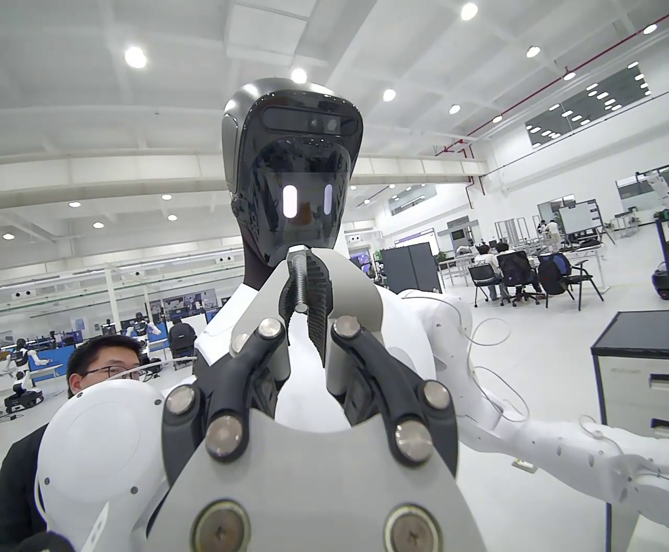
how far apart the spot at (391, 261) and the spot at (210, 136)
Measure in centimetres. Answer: 397.2 cm
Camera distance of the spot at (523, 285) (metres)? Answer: 3.091 m
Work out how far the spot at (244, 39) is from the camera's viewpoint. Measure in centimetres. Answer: 321.8 cm
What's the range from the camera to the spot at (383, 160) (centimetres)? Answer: 639.1 cm
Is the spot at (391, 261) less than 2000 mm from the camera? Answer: no
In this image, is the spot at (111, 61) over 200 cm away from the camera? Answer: yes
